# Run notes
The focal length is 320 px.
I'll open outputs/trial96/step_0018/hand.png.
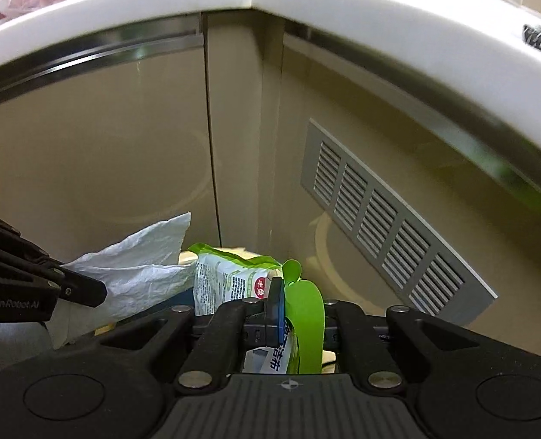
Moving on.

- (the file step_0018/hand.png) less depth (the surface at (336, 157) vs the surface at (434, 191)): surface at (434, 191)
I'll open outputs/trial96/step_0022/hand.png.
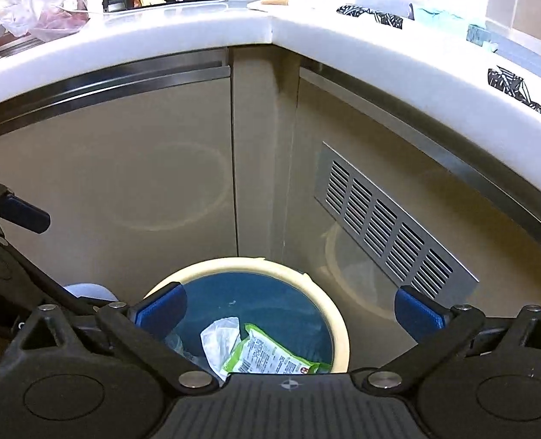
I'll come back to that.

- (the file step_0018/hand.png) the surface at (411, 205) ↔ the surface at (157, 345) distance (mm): 207
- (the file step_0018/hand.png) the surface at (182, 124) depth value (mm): 348
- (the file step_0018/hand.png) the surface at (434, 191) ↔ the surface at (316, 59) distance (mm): 155
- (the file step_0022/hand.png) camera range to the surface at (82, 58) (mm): 237
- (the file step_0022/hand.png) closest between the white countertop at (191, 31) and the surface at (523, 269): surface at (523, 269)
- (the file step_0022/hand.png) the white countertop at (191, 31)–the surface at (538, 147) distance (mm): 321
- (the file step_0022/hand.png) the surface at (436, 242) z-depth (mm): 255
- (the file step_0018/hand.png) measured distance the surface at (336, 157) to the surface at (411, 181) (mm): 91
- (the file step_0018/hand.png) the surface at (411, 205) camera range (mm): 225
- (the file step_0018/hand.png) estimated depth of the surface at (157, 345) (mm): 70
